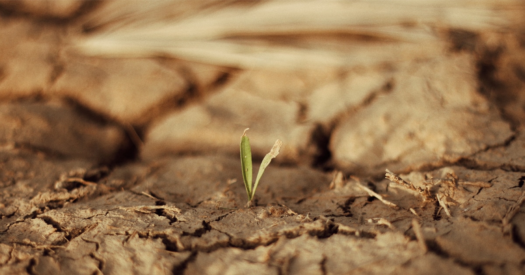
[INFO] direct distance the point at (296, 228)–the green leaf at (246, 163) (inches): 1.4
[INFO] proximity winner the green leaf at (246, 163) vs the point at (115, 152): green leaf at (246, 163)
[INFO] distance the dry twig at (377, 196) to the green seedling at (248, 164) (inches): 2.0
